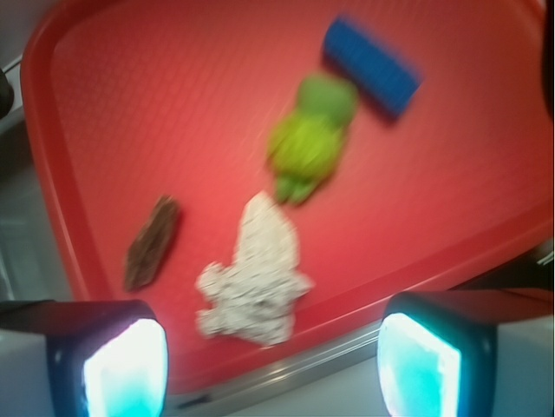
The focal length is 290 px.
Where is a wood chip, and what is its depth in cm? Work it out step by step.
Location: (147, 251)
Edges: (128, 291), (172, 199)
Size in pixels = √((172 - 128)² + (291 - 199)²) = 102 px
Real size ≈ 8.0 cm
Depth = focal length × real size / size in pixels = 290 × 8.0 / 102 = 22.7 cm
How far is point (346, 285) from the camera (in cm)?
21.1
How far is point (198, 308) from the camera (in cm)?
21.8
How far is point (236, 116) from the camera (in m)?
0.230
